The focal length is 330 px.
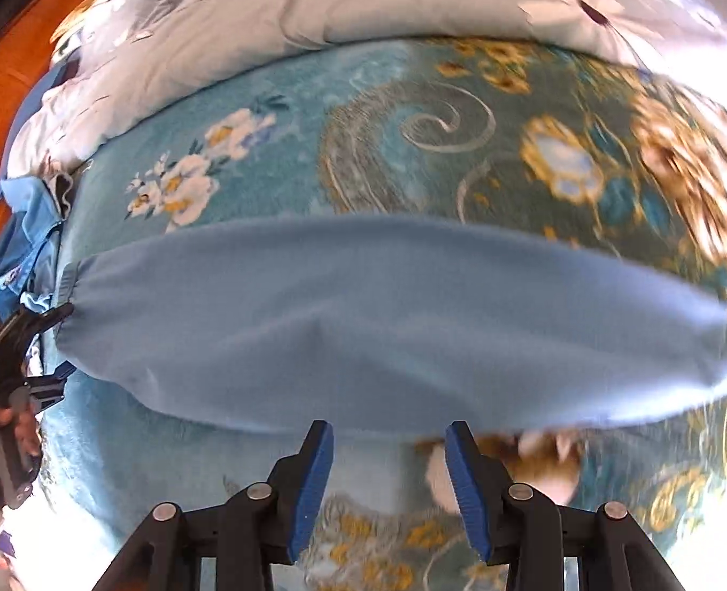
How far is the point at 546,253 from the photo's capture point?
0.204 m

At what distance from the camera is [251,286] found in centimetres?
25.6

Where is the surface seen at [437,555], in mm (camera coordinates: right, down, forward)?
(49, 179, 172)

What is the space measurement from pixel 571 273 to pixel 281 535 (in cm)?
22.5

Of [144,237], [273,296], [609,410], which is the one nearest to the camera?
[609,410]

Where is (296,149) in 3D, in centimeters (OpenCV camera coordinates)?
(-6.2, -13.6, 27.9)

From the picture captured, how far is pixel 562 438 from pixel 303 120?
345 millimetres

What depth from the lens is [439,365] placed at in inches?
8.00

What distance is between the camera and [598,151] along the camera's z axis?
0.693ft

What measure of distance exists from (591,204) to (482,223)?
0.094 metres

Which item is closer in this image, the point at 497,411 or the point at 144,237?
the point at 497,411

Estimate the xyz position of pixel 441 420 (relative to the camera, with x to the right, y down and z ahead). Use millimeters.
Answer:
(49, 79, 194)

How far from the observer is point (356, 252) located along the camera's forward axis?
0.786 ft

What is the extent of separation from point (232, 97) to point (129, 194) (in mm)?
183

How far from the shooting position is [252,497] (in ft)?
0.225

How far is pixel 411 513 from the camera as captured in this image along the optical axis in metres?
0.185

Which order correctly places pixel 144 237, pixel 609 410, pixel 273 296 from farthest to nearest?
pixel 144 237 > pixel 273 296 > pixel 609 410

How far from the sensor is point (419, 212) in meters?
0.234

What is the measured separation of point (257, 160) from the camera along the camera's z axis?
28.9 centimetres

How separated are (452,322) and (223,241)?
203mm

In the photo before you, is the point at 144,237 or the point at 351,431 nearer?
the point at 351,431

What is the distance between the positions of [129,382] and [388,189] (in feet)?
0.971

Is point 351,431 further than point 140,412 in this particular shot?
No
